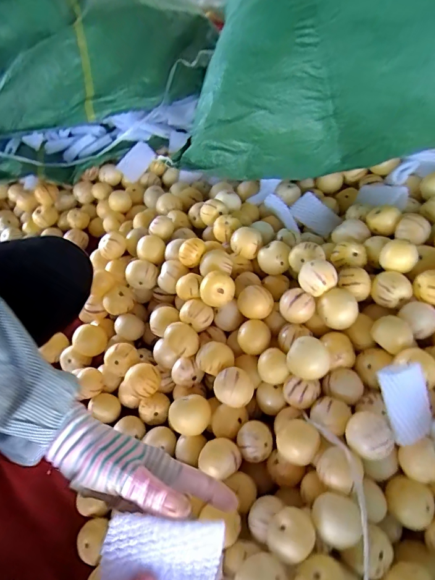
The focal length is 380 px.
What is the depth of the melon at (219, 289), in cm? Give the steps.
Opposite edges: (217, 270), (217, 308)
Actual size ~ 5.6 cm
Size in the image = 308 - 270 = 38 px
Distance = focal length * actual size / size in the image = 380 * 5.6 / 38 = 56.0 cm
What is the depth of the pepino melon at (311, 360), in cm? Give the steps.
Opposite edges: (286, 358), (330, 358)
Actual size ~ 5.7 cm
Size in the image = 330 - 286 = 44 px
Distance = focal length * actual size / size in the image = 380 * 5.7 / 44 = 49.2 cm
